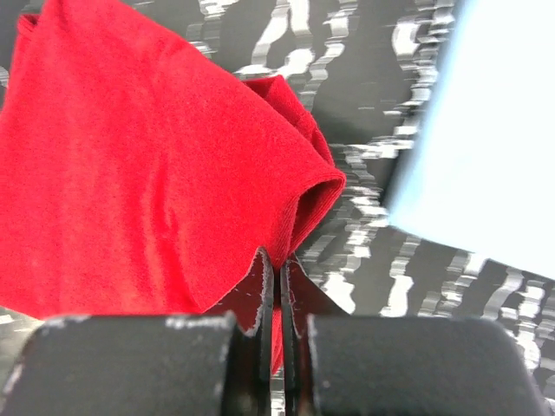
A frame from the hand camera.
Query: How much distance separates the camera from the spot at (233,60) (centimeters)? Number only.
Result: 25.3
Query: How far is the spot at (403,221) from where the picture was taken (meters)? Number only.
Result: 0.265
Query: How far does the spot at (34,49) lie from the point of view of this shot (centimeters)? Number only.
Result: 22.9
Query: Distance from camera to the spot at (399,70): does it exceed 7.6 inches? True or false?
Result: True
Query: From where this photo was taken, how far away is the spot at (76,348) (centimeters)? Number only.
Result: 3.2
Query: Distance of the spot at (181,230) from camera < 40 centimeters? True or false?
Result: True
